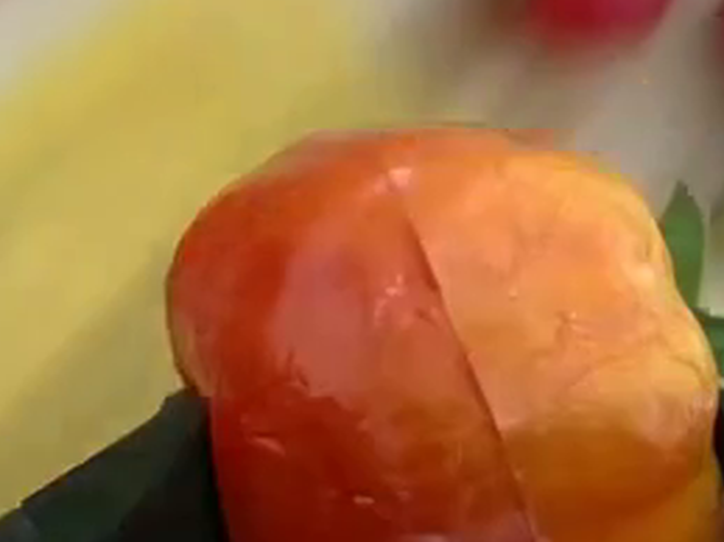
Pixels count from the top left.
If I'm looking through this camera, how far away is the orange pepper located at (457, 442)? [cm] -> 8.5cm
what is distance of the spot at pixel (426, 398) to the camera
[cm] -> 8.6cm
Length of the straight line joining the orange pepper located at (457, 442) and the spot at pixel (191, 269)? [cm] -> 3.8cm
How much more distant than the spot at pixel (596, 258) is the spot at pixel (62, 403)? [cm] -> 18.3cm
farther from camera: the spot at pixel (88, 219) than the spot at pixel (191, 269)? (Y/N) -> Y
please estimate depth for the spot at pixel (37, 459)
[cm] -> 27.3cm
Estimate, in the real 3D scene, the distance from the spot at pixel (37, 459) to the spot at pixel (596, 258). [cm] -> 22.4cm
What distance is there between the spot at pixel (426, 398) and the spot at pixel (88, 219)? [cm] -> 22.2cm
